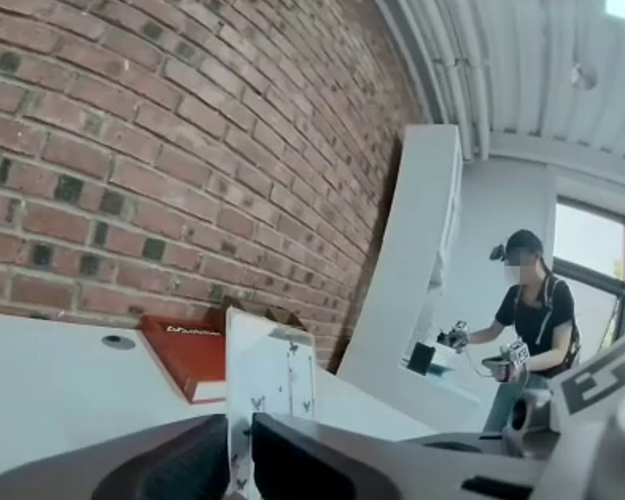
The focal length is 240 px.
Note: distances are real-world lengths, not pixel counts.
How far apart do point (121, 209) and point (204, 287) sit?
0.807 ft

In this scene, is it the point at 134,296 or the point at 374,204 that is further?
the point at 374,204

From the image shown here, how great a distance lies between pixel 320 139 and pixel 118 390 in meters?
0.834

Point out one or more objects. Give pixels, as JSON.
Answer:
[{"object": "person", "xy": [522, 317]}]

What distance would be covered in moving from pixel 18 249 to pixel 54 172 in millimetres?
137

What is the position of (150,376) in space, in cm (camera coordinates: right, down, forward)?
(-21.3, 16.8, 24.2)

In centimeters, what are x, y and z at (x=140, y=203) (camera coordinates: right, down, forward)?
(-30.0, -10.0, 36.6)

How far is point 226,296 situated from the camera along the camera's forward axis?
0.515 metres

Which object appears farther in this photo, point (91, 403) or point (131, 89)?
point (131, 89)

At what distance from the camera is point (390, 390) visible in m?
0.949

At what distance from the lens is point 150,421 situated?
166mm

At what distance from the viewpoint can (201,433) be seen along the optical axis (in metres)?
0.063

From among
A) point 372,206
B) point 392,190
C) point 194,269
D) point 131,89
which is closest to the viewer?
point 131,89

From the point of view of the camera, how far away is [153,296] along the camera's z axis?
39.9 centimetres

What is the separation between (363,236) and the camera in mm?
1160

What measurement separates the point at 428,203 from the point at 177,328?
3.725ft

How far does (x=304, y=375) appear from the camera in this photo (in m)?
0.133

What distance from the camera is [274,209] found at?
65.5cm
